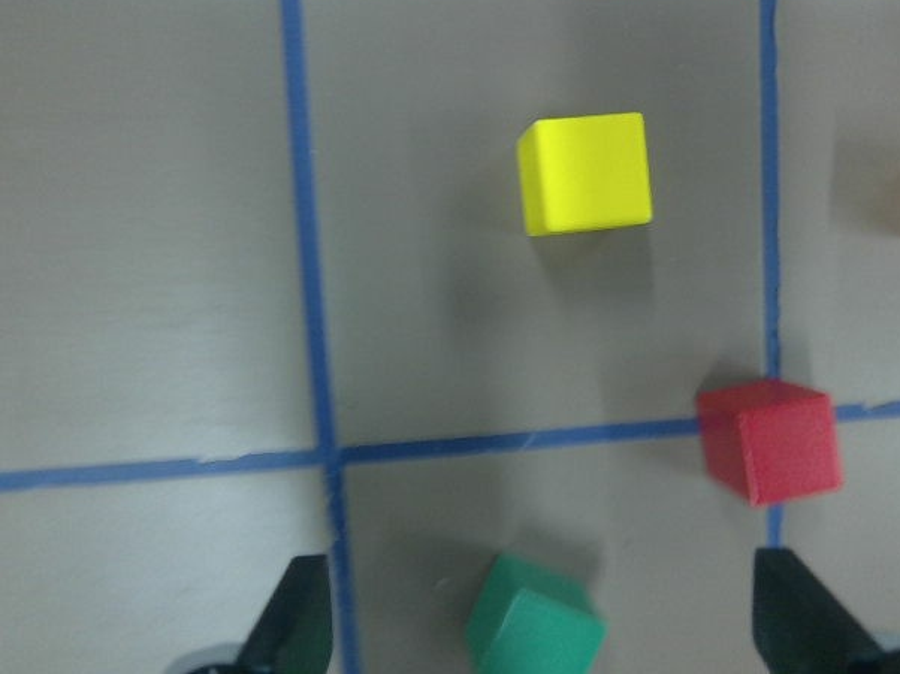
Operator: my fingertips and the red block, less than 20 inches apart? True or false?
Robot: True.
